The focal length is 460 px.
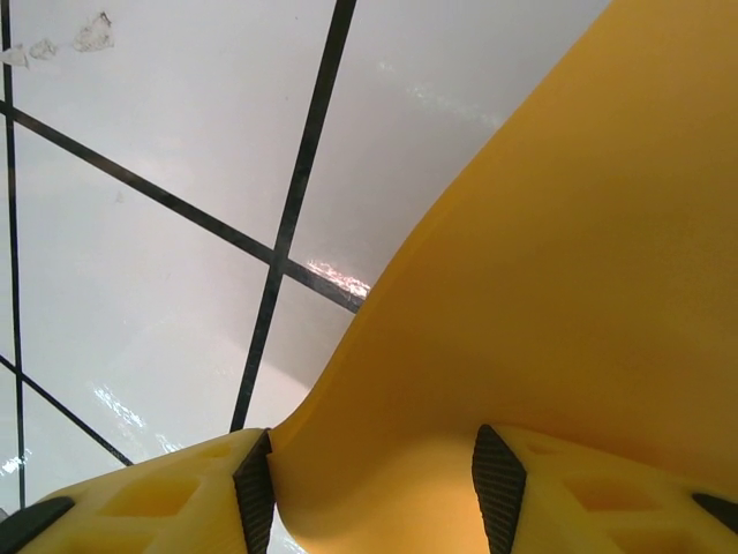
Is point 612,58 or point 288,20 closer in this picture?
point 612,58

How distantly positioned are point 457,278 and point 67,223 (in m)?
0.119

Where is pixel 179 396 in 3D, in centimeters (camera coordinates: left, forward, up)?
(5.5, 13.3, -3.4)

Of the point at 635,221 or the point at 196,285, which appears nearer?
the point at 635,221

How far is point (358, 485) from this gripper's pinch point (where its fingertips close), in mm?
10

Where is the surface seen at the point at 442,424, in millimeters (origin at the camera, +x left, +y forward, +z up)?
(-14, 89, -28)

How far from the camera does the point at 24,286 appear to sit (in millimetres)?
154

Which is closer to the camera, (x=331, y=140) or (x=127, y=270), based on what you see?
(x=331, y=140)

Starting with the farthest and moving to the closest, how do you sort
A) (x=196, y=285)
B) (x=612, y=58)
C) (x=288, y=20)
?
(x=196, y=285), (x=288, y=20), (x=612, y=58)

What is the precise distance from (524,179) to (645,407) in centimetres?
4.3

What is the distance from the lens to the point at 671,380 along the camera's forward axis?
2.85 inches

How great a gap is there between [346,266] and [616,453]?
0.198 ft

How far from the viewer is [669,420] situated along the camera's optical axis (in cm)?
7.4

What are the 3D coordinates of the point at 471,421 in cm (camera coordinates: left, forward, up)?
(-2.0, 8.7, -2.7)

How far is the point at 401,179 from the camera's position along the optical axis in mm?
85

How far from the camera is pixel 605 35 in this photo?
0.209 feet

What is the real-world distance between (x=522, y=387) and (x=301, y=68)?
0.238 ft

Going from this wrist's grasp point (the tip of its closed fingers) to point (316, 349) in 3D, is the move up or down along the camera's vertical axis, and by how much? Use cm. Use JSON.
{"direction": "up", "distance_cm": 1.9}

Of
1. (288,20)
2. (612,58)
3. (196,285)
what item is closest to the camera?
(612,58)

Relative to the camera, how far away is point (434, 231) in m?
0.081

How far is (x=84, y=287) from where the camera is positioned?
5.47 inches

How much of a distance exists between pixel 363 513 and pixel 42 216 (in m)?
0.128

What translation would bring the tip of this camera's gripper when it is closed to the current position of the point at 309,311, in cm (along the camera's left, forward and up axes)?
(1.5, 1.0, 2.8)

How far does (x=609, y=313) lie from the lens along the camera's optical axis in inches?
2.90

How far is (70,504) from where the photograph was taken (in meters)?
0.062

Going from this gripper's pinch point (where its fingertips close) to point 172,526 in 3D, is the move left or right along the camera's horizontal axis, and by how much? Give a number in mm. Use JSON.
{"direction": "left", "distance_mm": 27}
